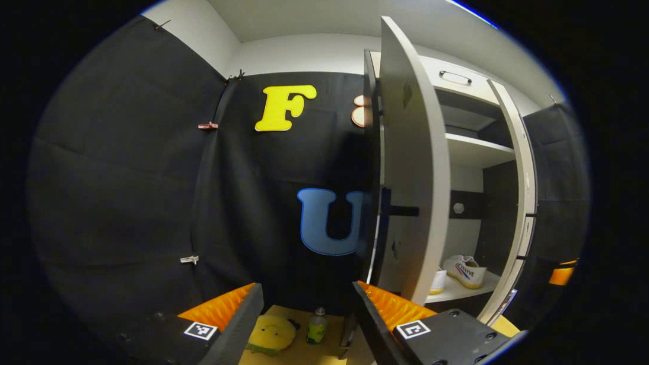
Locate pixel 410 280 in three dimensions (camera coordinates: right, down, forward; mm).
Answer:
(83, 100, 141)

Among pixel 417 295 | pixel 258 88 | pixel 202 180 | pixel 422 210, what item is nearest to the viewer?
pixel 417 295

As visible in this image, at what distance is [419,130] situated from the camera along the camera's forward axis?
0.168m

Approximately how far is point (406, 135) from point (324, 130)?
677 mm

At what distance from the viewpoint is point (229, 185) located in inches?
30.47

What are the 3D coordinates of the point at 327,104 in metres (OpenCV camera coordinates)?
(0.024, -0.447, 0.881)

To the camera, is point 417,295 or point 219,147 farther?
point 219,147

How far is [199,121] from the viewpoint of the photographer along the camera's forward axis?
0.713 metres

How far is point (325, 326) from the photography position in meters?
0.442

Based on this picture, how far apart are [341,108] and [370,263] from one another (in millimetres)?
793

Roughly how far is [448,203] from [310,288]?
822mm

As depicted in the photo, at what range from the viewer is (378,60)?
430mm

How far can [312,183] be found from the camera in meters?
0.821

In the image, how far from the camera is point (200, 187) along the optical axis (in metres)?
0.712

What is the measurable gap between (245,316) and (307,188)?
2.421 feet

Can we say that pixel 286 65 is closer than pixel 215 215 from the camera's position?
No

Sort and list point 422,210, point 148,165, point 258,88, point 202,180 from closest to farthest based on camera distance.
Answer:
point 422,210 → point 148,165 → point 202,180 → point 258,88

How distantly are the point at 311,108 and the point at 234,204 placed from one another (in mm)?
639

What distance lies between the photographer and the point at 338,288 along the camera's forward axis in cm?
73.8

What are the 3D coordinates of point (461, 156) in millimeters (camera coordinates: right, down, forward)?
(450, -106, 498)

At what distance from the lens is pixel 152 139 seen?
1.490ft

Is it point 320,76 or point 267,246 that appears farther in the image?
point 320,76

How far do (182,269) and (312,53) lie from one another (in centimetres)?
153.6
